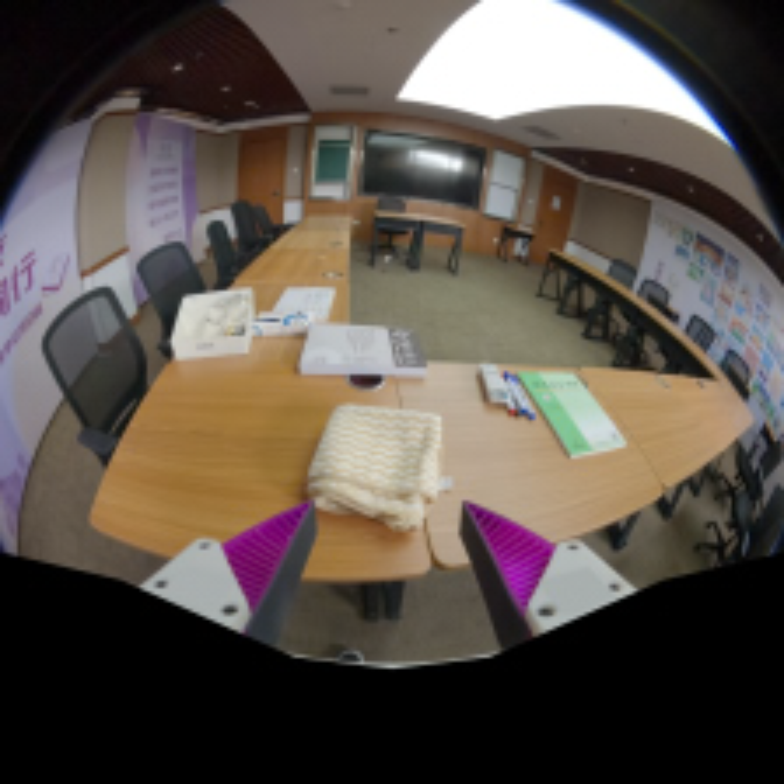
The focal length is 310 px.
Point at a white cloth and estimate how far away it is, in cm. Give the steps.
Position in the image: (372, 460)
Edges: (320, 445), (438, 479)
Span in pixels = √((438 - 320)² + (479 - 445)²) = 123 px
Actual span ≈ 17.6 cm
Depth = focal length × actual span / span in pixels = 310 × 17.6 / 123 = 44.4 cm
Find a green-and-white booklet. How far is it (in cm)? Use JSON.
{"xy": [582, 428], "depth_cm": 60.1}
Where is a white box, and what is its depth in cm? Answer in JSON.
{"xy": [201, 323], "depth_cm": 68.2}
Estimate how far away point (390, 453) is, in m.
0.451
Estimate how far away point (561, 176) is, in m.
4.722
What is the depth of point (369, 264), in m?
4.093
